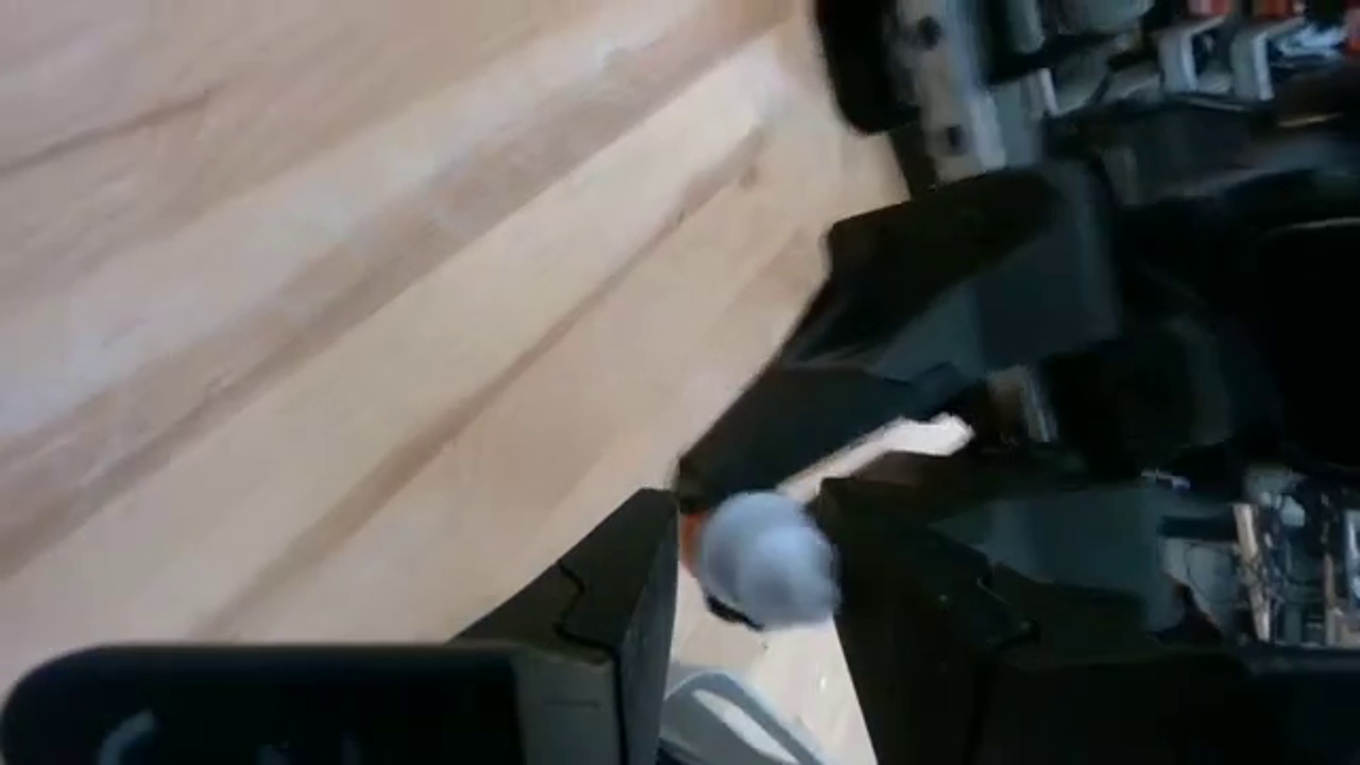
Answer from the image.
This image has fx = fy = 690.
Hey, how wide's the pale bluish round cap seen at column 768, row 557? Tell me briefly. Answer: In reality, the pale bluish round cap seen at column 768, row 557 is 1.9 centimetres wide.
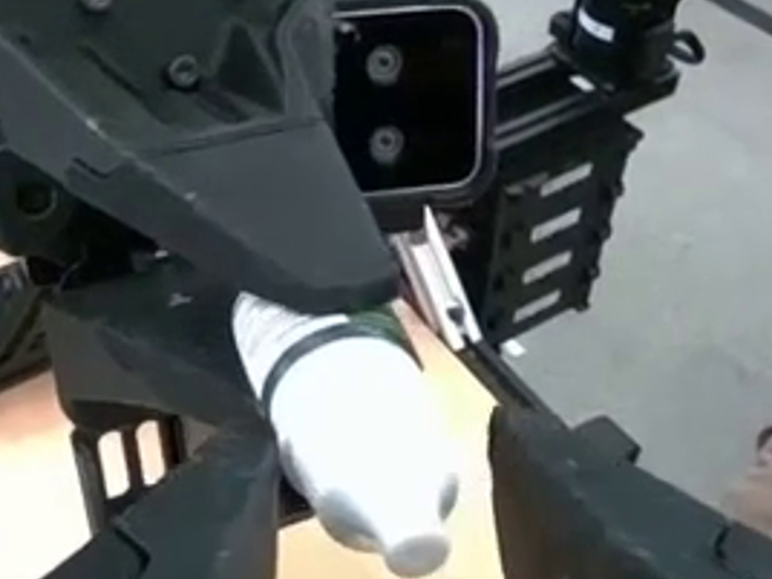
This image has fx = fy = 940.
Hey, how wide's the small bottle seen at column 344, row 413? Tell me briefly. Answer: In reality, the small bottle seen at column 344, row 413 is 1.6 centimetres wide.
